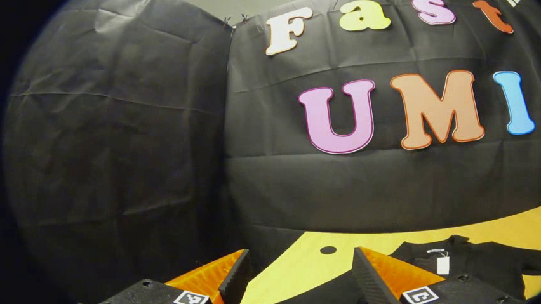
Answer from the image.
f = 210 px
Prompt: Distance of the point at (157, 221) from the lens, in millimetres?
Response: 587

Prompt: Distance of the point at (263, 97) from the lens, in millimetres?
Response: 998

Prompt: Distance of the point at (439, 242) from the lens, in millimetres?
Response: 391

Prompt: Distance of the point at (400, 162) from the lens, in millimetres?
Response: 629

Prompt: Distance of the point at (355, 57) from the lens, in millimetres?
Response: 747

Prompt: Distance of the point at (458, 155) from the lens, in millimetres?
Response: 504

